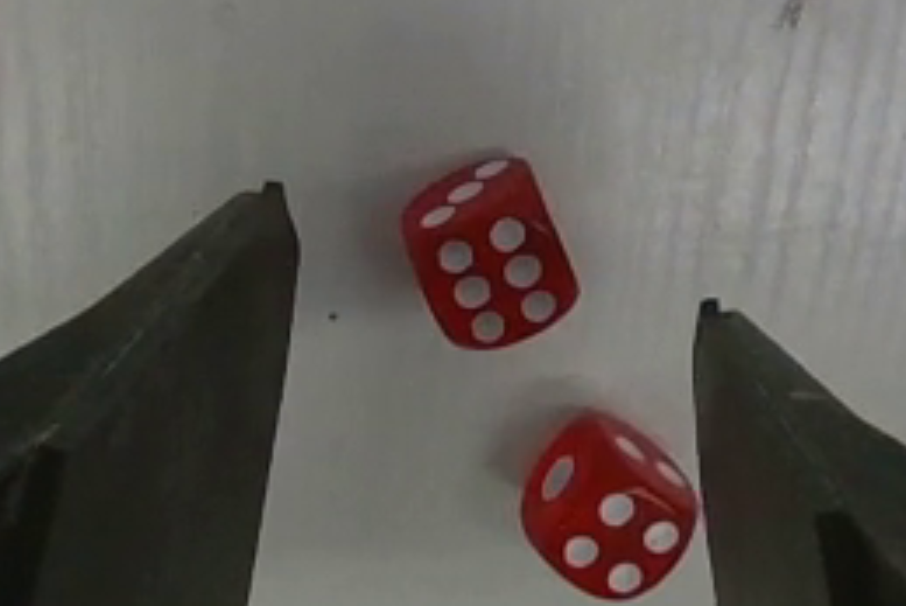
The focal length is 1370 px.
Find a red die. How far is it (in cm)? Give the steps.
Position in the image: (606, 513)
Edge pixels: (540, 457), (677, 560)
Span in pixels = √((677 - 540)² + (560 - 457)²) = 171 px
Actual span ≈ 2.2 cm
Distance from the camera = focal length · actual span / span in pixels = 1370 · 2.2 / 171 = 17.6 cm
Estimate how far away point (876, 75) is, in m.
0.177
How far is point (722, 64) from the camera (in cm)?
17.4
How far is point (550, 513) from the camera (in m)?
0.177
